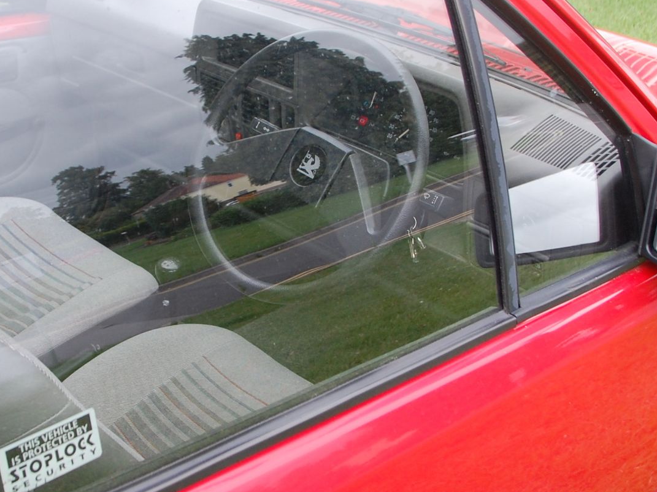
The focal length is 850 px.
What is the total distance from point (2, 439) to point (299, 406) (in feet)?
1.33

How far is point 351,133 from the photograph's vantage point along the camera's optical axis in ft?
5.24

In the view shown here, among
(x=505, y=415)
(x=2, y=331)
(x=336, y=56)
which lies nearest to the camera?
(x=2, y=331)

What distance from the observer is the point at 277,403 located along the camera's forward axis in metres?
1.23

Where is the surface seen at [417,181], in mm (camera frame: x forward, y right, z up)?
(1575, 165, 121)

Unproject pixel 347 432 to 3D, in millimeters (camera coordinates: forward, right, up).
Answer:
(1215, 27, -265)

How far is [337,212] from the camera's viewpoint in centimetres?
156

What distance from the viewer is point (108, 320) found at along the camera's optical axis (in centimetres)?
135

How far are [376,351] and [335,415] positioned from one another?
0.18 meters

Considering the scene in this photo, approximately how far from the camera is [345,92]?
1622 mm

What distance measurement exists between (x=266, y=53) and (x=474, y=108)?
450mm

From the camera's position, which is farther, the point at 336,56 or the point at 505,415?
the point at 336,56

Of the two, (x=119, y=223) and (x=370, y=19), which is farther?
(x=370, y=19)

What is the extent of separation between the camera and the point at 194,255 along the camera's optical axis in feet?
4.66

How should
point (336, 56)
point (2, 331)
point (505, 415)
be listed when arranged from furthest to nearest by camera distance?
point (336, 56) > point (505, 415) > point (2, 331)

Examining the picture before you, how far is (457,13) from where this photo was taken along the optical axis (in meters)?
1.35

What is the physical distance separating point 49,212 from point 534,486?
3.13 ft

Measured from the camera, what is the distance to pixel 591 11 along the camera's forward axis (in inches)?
284

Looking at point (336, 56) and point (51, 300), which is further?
point (336, 56)

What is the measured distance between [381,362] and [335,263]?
0.80 feet

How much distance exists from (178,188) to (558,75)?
2.31 ft

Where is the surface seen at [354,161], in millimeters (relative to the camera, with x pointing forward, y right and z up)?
(1585, 48, 159)

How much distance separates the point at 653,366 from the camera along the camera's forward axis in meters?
1.64
